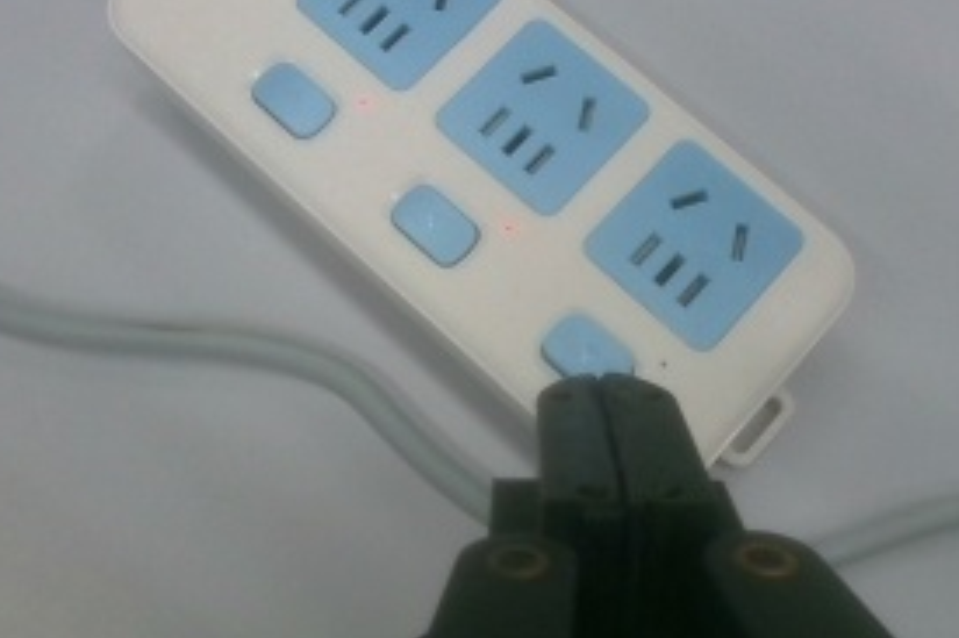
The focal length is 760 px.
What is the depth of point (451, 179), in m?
0.159
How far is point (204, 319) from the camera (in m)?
0.185
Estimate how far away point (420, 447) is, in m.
0.178
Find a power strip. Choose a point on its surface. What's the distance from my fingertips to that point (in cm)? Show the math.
Where the fingertips would meet: at (592, 430), depth ≈ 11.2 cm
Power strip: at (545, 207), depth ≈ 15.8 cm
Forward = object depth − fingertip depth = 15.8 − 11.2 = 4.6 cm
Right of the fingertips ≈ -0.6 cm
Down from the fingertips ≈ -4.4 cm
Distance = √(forward² + right² + down²) = √(4.6² + (-0.6)² + (-4.4)²) = 6.4 cm
